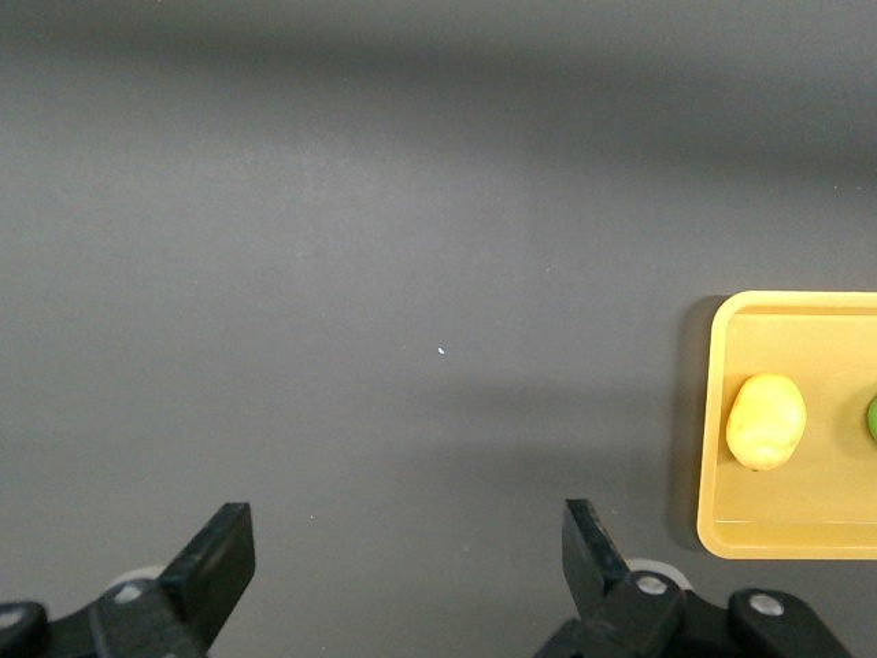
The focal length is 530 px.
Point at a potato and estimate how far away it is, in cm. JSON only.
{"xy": [765, 421], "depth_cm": 48.3}
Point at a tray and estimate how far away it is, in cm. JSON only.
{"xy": [718, 516], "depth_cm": 54.0}
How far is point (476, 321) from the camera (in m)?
0.515
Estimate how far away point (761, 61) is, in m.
0.494
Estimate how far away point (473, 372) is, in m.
0.520
